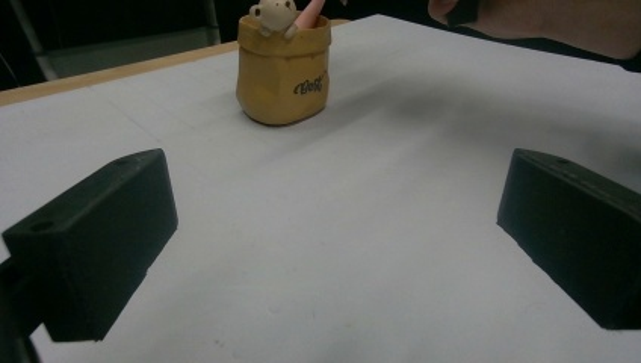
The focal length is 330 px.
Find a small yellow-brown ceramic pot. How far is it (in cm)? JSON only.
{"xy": [283, 76], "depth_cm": 26.0}
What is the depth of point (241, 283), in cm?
16.3
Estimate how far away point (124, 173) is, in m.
0.07
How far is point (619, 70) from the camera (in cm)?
44.3
